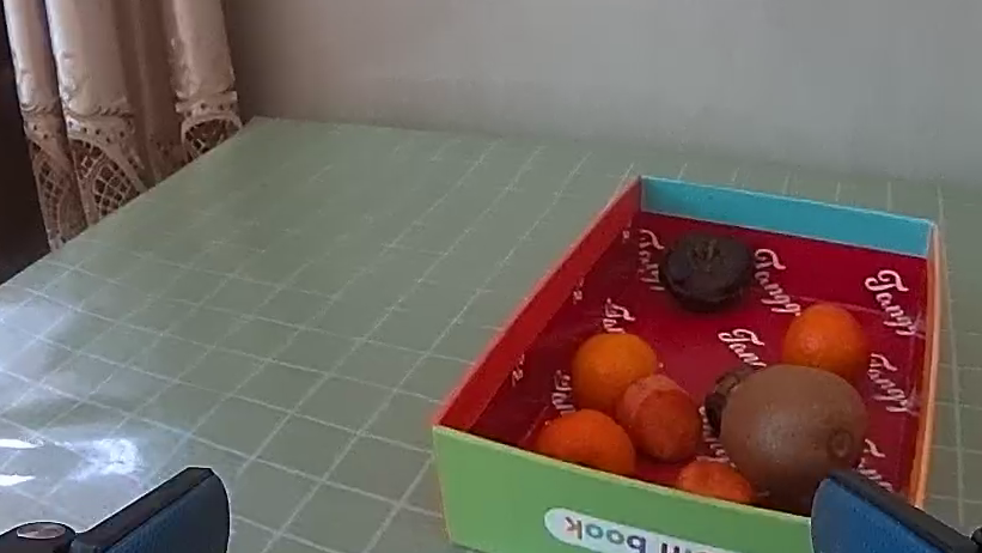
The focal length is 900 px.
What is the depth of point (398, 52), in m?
0.745
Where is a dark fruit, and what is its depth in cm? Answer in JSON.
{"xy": [708, 269], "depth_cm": 45.0}
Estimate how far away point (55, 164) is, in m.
0.728
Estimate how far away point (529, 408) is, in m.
0.369
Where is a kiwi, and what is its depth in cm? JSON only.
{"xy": [792, 429], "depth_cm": 29.8}
